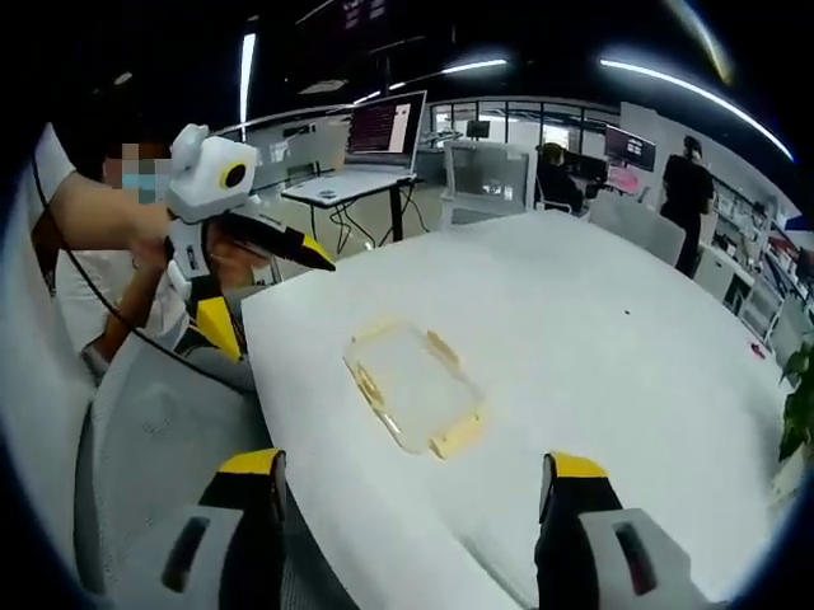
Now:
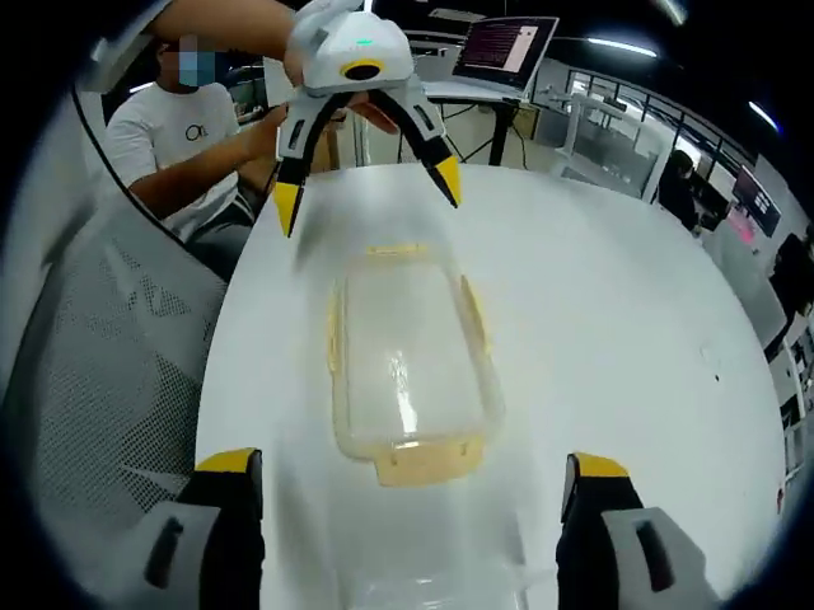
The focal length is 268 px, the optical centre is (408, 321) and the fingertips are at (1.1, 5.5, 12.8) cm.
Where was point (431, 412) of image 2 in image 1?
[445, 408]
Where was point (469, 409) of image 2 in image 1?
[466, 400]
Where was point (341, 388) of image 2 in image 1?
[388, 418]
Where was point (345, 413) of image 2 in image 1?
[399, 431]
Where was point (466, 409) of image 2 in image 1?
[463, 400]
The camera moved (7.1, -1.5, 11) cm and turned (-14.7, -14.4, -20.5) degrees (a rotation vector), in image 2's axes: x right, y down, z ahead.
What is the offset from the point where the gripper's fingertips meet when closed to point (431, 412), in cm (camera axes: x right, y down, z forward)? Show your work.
In image 1: (445, 408)
Lens distortion: small
Corrected for the turn = (445, 408) rotated by (14.7, 14.4, 20.5) degrees = (491, 359)
Disparity in x = 491 − 431 = 60 px
Pixels from centre = 491 − 408 = 83 px
Depth = (focal length × move right − pixels from centre × move ahead) ÷ disparity = (268 × 7.1 − 83 × 11) ÷ 60 = (1902.8 − 913) ÷ 60 = 989.8 ÷ 60 = 16.5 cm
Right of the camera ≈ 1.5 cm
Down from the camera ≈ 5.8 cm
From the fingertips = (right, down, depth) − fingertips = (1.5, 5.8, 16.5) − (1.1, 5.5, 12.8) = (0.4, 0.3, 3.7) cm
Between the fingers? no
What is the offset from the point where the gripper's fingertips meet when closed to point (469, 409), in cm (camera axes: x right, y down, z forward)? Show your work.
In image 1: (466, 400)
Lens distortion: small
Corrected for the turn = (466, 400) rotated by (14.7, 14.4, 20.5) degrees = (515, 361)
Disparity in y = 361 − 409 = -48 px
Pixels from centre = 361 − 321 = 40 px
Depth = (focal length × move down − pixels from centre × move ahead) ÷ disparity = (268 × (-1.5) − 40 × 11) ÷ (-48) = (-402 − 440) ÷ (-48) = -842 ÷ (-48) = 17.5 cm
Right of the camera ≈ 4.2 cm
Down from the camera ≈ 6.1 cm
From the fingertips = (right, down, depth) − fingertips = (4.2, 6.1, 17.5) − (1.1, 5.5, 12.8) = (3.1, 0.6, 4.7) cm
Between the fingers? no
